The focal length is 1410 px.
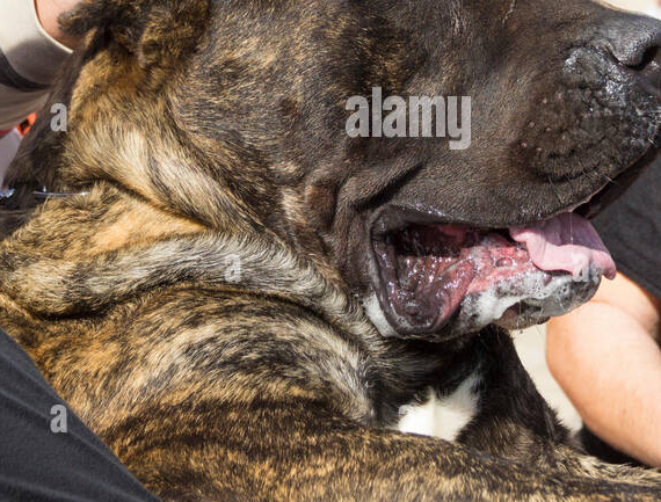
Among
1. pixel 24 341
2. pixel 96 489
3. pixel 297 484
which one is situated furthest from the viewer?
pixel 24 341

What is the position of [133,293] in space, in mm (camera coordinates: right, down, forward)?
(-337, 73, 2458)

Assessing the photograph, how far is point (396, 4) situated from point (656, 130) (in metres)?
0.54

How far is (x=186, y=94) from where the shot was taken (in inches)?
102

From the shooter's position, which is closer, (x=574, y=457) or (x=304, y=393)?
(x=304, y=393)

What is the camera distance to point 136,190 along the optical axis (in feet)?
8.41

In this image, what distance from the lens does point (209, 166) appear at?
8.44 feet

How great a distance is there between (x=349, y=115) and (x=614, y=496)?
858mm

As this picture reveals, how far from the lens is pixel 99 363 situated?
7.76ft

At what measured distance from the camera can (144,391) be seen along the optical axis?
2291 mm

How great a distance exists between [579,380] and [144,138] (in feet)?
3.92

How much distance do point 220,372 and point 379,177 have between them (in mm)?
477

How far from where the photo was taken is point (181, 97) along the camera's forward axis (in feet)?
8.48

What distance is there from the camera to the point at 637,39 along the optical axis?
2.44 meters

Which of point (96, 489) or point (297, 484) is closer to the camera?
point (96, 489)

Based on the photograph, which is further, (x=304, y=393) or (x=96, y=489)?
(x=304, y=393)

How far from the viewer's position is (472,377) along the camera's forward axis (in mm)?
2618

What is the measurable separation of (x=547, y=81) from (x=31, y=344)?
1.01 metres

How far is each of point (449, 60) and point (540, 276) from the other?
45cm

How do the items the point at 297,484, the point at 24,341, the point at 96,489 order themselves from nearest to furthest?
1. the point at 96,489
2. the point at 297,484
3. the point at 24,341

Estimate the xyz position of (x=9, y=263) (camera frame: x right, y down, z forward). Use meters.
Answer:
(-0.56, 0.02, 2.52)

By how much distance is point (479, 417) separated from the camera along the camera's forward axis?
258 cm

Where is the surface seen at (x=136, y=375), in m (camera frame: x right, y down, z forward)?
(-0.31, 0.20, 2.32)
